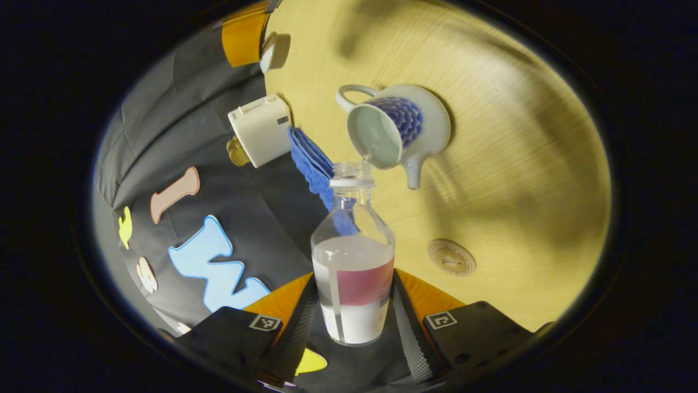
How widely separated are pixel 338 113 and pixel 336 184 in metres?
0.214

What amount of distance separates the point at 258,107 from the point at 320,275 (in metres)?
0.477

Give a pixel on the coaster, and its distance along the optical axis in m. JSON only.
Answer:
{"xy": [451, 257], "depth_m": 0.236}

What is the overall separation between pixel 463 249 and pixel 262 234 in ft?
1.724

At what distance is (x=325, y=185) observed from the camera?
44.4cm

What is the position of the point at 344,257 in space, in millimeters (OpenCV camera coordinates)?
(-3, 38, 94)

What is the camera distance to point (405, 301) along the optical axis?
3.39 inches

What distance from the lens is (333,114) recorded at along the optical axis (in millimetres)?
270

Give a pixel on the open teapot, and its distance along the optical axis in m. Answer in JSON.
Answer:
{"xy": [401, 131], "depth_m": 0.102}

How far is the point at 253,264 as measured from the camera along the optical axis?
45.3cm

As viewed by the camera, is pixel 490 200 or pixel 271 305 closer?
pixel 271 305

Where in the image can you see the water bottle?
[353, 262]

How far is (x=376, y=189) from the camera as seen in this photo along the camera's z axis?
313 mm

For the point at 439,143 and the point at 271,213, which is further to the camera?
the point at 271,213

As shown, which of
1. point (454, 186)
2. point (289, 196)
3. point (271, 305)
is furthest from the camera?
point (289, 196)

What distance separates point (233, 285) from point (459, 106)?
2.289ft

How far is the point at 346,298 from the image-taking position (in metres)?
0.096

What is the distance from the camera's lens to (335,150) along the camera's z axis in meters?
0.349

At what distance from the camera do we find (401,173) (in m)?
0.233

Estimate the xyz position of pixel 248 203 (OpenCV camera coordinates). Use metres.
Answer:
(-0.334, 0.017, 0.506)
